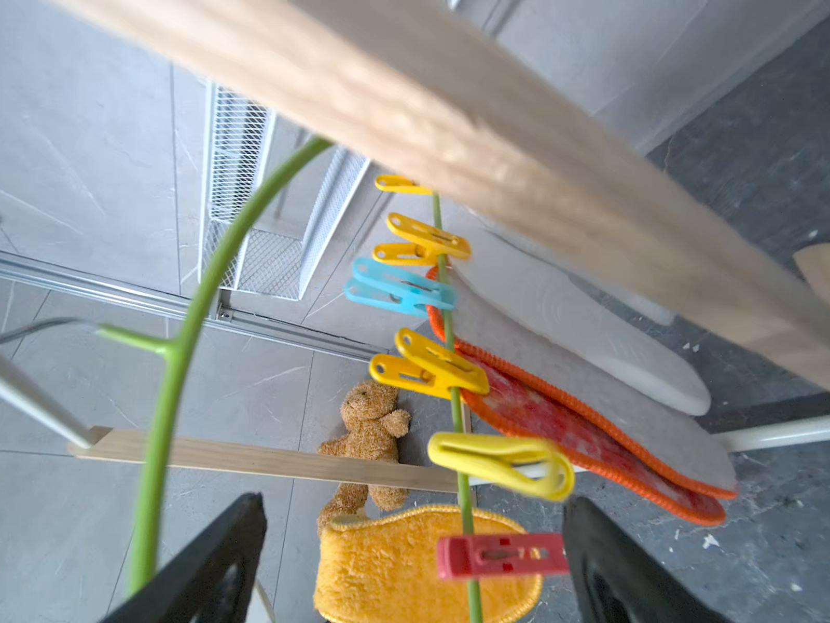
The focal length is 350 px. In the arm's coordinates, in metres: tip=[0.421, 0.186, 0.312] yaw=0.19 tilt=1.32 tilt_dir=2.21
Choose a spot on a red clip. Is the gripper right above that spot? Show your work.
Red clip: pixel (472, 556)
Where the gripper would land: (829, 550)
Gap right in the picture ≈ -0.027 m
Gap up in the picture ≈ -0.009 m
Picture right, in the arm's axes = (cos(yaw), sin(yaw)) = (cos(0.19), sin(0.19)) = (0.982, 0.189)
Picture up, in the arm's axes = (-sin(yaw), cos(yaw)) = (-0.189, 0.982)
Move = gap right * picture right + gap up * picture up = -0.027 * (0.982, 0.189) + (-0.009) * (-0.189, 0.982) = (-0.025, -0.014) m
New position = tip + move = (0.421, 0.186) + (-0.025, -0.014) = (0.396, 0.172) m
Length of the move = sqrt((-0.025)^2 + (-0.014)^2) = 0.029 m
Lined up (within 0.02 m)? 0.029 >= 0.02, so no
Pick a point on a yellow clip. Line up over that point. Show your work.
Yellow clip: pixel (486, 457)
Where the gripper would land: (829, 550)
Gap right in the picture ≈ -0.021 m
Gap up in the picture ≈ 0.022 m
Picture right, in the arm's axes = (cos(yaw), sin(yaw)) = (cos(0.19), sin(0.19)) = (0.982, 0.189)
Picture up, in the arm's axes = (-sin(yaw), cos(yaw)) = (-0.189, 0.982)
Move = gap right * picture right + gap up * picture up = -0.021 * (0.982, 0.189) + 0.022 * (-0.189, 0.982) = (-0.025, 0.018) m
New position = tip + move = (0.421, 0.186) + (-0.025, 0.018) = (0.396, 0.204) m
Length of the move = sqrt((-0.025)^2 + 0.018^2) = 0.031 m
Already lined up (within 0.02 m)? 0.031 >= 0.02, so no
